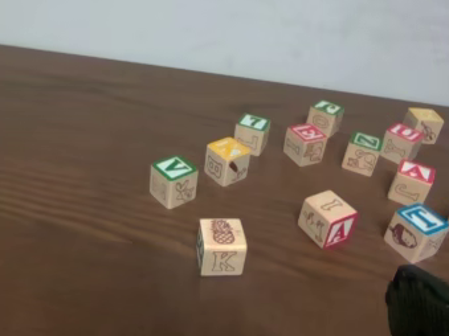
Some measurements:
Query: Does the TCP fall short of the cube at column 220, row 246 after 8 centimeters along its heading? (Y/N)
Result: Y.
Query: left or right to line up w/ the cube at column 220, row 246?
Result: Right.
